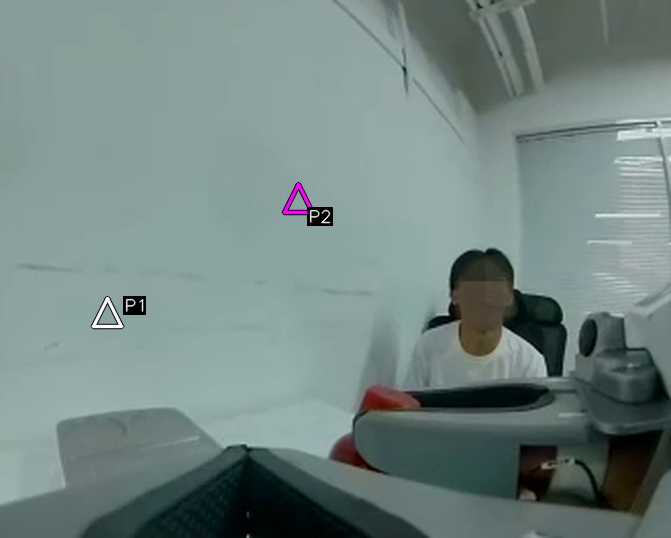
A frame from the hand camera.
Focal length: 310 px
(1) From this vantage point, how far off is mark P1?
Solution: Somewhere near 42.8 cm.
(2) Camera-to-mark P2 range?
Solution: About 80.9 cm from the camera.
